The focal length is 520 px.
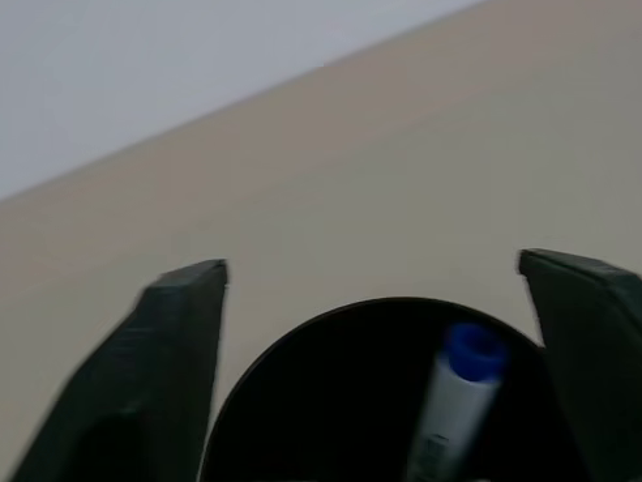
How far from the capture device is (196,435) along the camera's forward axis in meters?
0.081

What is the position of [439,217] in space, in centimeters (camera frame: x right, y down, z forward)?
(7.7, -1.5, 33.5)

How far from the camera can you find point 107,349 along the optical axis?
0.218ft

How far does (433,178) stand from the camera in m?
0.366

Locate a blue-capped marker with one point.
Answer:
[448,402]

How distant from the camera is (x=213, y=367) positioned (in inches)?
3.64

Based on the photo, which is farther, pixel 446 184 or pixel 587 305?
pixel 446 184

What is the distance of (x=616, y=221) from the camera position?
297 mm

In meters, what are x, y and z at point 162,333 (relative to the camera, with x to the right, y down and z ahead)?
(-0.021, 0.012, 0.069)

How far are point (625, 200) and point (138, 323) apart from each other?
0.316 meters

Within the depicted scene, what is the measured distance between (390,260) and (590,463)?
0.775 feet

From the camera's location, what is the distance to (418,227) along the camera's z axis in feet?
1.090

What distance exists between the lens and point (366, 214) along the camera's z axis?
353mm

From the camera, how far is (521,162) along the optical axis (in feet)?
1.171

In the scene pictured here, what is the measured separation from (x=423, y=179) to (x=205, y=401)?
0.996ft

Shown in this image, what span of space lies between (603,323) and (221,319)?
0.064 meters

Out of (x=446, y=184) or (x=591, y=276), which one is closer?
(x=591, y=276)
